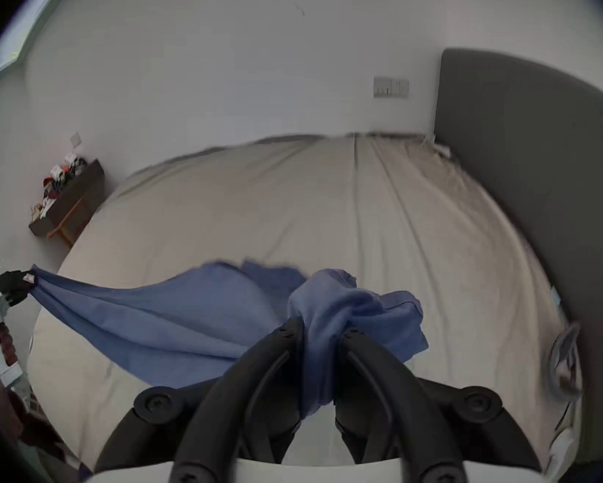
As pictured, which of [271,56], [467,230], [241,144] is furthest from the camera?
[241,144]

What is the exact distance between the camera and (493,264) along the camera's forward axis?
0.358 meters

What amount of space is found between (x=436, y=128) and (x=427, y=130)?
4.73 inches

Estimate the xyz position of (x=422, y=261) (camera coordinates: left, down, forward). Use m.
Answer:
(-0.263, 0.045, 0.408)

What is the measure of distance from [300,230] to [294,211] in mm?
78

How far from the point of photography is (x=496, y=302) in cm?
29.9

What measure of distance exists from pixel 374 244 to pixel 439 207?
0.838 feet

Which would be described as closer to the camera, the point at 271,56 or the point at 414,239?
the point at 414,239

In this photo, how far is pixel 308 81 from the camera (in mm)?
800

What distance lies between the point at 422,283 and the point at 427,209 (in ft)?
0.809

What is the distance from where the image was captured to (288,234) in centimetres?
52.0

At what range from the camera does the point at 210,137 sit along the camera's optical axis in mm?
1020

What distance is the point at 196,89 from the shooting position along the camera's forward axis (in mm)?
805

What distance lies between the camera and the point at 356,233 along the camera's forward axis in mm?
491

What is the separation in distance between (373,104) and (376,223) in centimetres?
75.1

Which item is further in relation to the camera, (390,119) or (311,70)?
(390,119)

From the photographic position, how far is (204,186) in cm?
76.6

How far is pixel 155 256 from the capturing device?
1.761ft

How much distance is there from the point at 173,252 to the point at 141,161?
1.095m

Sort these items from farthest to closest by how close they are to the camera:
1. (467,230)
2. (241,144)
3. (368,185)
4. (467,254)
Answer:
(241,144), (368,185), (467,230), (467,254)

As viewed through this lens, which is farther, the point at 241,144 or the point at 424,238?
the point at 241,144

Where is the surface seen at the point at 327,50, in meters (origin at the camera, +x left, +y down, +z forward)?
(-0.101, -0.857, 0.673)

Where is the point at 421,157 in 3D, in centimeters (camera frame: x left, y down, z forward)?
(-49.3, -34.5, 72.4)
